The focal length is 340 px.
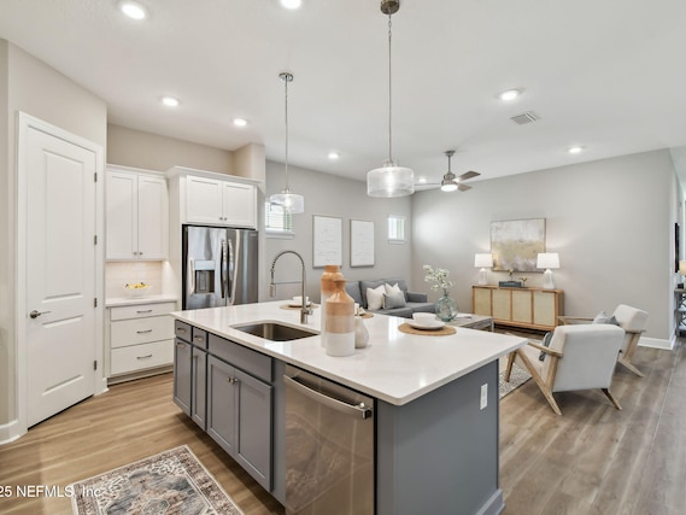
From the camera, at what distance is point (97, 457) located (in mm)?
2399

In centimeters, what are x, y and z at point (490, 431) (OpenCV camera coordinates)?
(78, 92, 180)

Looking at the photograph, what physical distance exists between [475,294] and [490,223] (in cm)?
144

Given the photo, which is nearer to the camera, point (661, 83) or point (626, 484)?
point (626, 484)

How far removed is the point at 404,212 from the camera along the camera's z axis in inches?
310

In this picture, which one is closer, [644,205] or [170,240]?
[170,240]

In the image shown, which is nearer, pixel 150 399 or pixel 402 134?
pixel 150 399

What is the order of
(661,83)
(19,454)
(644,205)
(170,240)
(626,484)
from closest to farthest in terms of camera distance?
(626,484), (19,454), (661,83), (170,240), (644,205)

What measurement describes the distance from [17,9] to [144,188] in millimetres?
1950

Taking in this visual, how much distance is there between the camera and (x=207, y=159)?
483 cm

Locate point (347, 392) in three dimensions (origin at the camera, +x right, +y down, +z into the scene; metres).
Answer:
(0.02, 0.54, 1.38)

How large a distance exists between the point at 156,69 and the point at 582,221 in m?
6.20

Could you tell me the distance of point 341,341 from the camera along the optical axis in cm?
160

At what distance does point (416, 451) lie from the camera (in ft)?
4.41

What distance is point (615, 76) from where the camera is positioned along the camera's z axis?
2.85 metres

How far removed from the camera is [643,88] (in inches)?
120

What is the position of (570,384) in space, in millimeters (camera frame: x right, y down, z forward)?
(2042, 1133, 3005)

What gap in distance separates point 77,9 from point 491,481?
3.76m

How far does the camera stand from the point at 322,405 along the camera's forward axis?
149 cm

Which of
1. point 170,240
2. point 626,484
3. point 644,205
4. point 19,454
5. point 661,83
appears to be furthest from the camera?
point 644,205

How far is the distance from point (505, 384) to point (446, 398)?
2.59 metres

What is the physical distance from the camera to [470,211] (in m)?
6.96

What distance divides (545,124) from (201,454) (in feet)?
15.4
